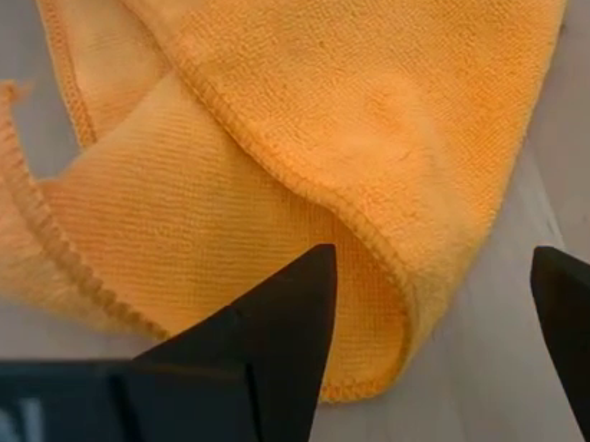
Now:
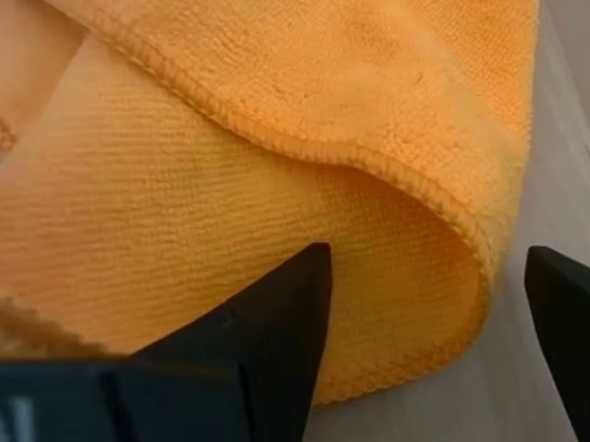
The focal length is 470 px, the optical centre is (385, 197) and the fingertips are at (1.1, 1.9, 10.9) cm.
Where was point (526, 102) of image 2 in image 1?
[495, 197]
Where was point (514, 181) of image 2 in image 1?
[460, 256]
